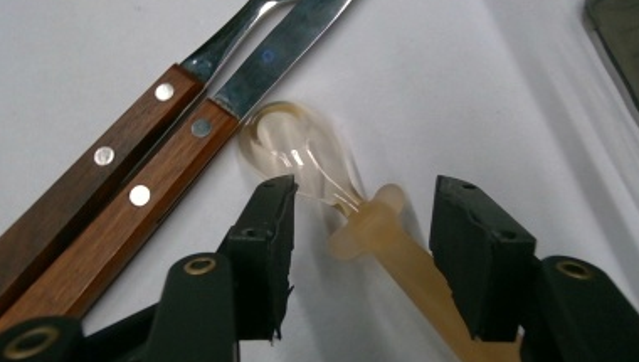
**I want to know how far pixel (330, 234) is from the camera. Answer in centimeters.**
~11.5 centimeters.

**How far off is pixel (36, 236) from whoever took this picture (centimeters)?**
~10.3 centimeters.

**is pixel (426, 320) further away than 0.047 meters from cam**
Yes.

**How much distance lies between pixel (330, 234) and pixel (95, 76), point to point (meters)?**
~0.098 meters.

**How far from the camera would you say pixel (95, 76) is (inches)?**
~5.0 inches.

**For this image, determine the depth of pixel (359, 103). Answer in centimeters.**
~12.5 centimeters.

